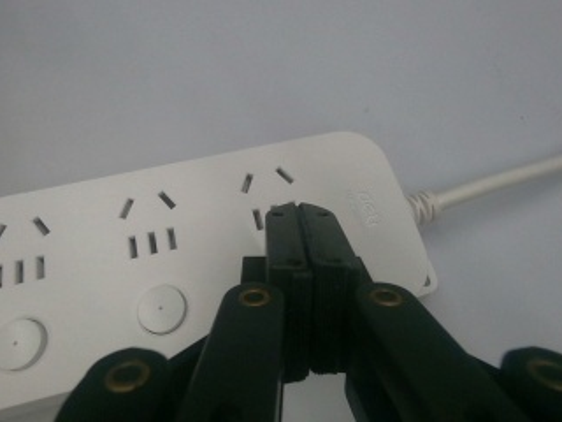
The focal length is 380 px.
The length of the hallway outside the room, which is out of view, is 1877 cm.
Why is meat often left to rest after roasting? Resting helps the meat keep more of its juices when it is cut.
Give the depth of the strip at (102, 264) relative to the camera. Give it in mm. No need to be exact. Around 119 mm.
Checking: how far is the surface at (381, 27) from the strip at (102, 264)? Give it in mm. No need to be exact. Around 189 mm.
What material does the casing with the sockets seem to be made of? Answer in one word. Plastic
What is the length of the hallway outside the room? 1877 cm
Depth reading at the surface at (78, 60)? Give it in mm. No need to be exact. Around 188 mm.
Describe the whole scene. A white power strip with several sockets and round buttons lies at a slight angle on a plain, light grayish surface, with its cord running off to the right. In the foreground, a dark gripper with brass-colored fittings at its joints has its fingers closed together, covering part of the strip.
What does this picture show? A dark robotic gripper is held over a white power strip lying on a plain, pale surface.
